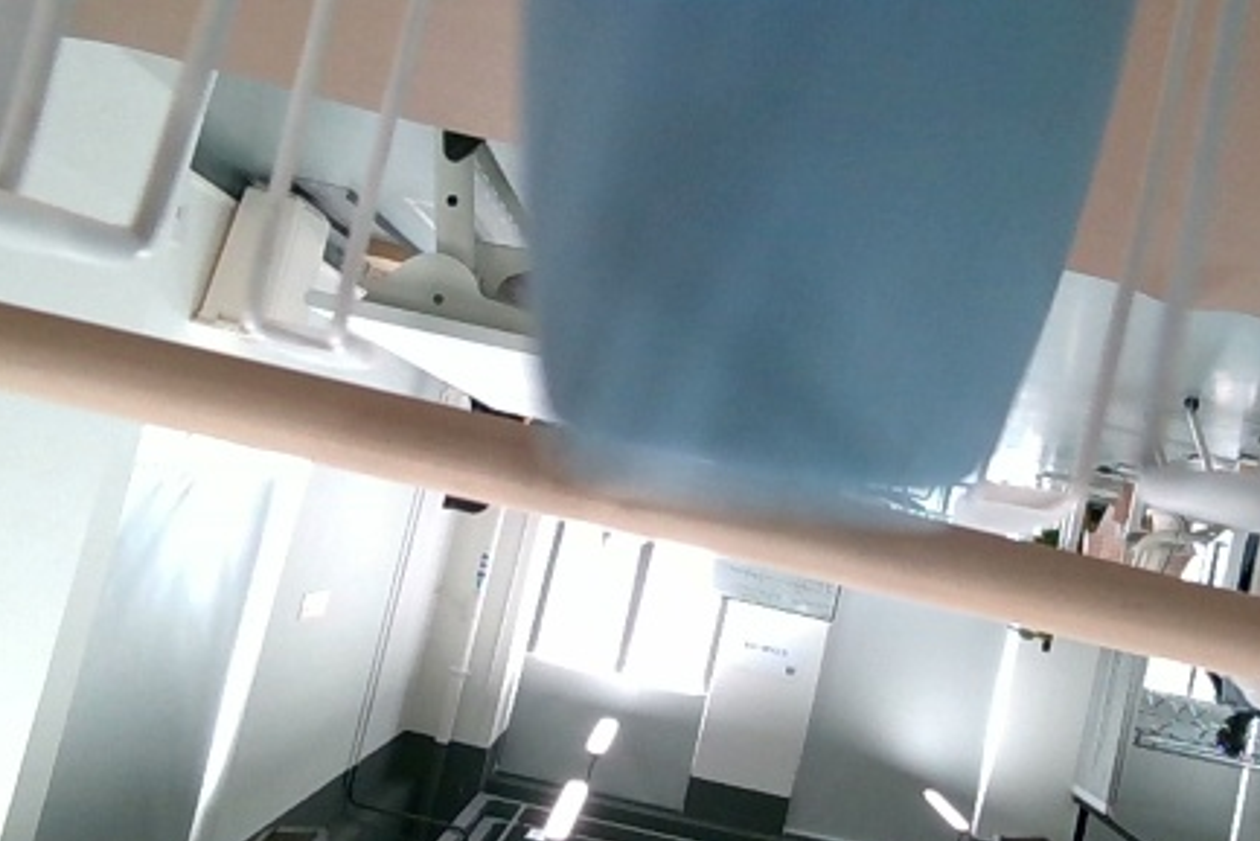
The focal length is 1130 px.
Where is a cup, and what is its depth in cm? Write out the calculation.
Position in the image: (816, 100)
Opposite edges: (524, 77), (1107, 115)
Span in the image = √((1107 − 524)² + (115 − 77)²) = 584 px
Actual span ≈ 7.0 cm
Depth = focal length × actual span ÷ span in the image = 1130 × 7.0 ÷ 584 = 13.5 cm
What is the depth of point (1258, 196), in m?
0.43
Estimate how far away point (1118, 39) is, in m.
0.14
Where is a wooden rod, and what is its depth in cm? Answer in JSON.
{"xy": [178, 373], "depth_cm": 16.8}
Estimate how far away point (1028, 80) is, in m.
0.13
